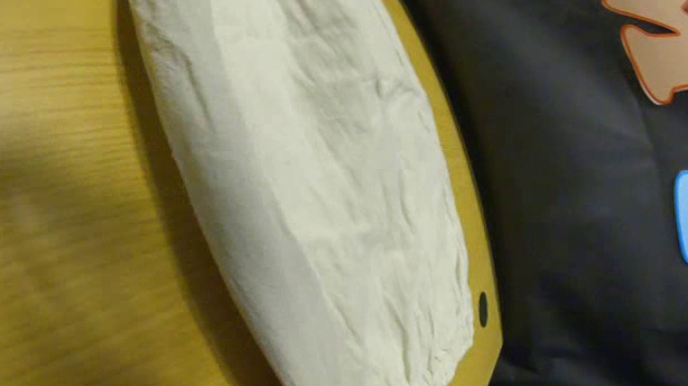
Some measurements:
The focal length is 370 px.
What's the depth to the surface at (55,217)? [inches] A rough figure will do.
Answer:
Approx. 3 in
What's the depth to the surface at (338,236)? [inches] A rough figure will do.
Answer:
Approx. 7 in
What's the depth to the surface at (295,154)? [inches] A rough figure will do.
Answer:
Approx. 7 in
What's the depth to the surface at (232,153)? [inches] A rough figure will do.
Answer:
Approx. 5 in
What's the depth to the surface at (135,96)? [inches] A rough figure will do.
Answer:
Approx. 4 in
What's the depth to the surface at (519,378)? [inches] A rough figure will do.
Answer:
Approx. 22 in
